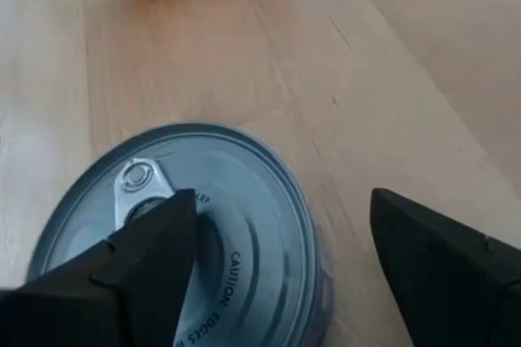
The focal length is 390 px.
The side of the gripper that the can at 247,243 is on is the left.
